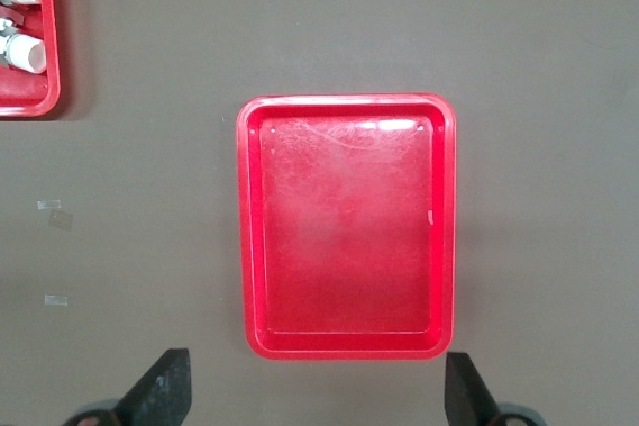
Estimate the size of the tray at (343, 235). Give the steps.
Real size ~ 33.0 cm
Opposite edges: (345, 95), (347, 358)
Size in the image = sqrt((347 - 345)**2 + (358 - 95)**2) = 263 px
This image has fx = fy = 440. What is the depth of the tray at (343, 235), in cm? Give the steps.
Distance from the camera = focal length * real size / size in the image = 440 * 33.0 / 263 = 55.2 cm
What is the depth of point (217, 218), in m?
0.570
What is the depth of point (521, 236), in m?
0.561
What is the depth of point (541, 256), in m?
0.563
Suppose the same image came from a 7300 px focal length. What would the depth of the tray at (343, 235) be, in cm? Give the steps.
Distance from the camera = focal length * real size / size in the image = 7300 * 33.0 / 263 = 916.0 cm
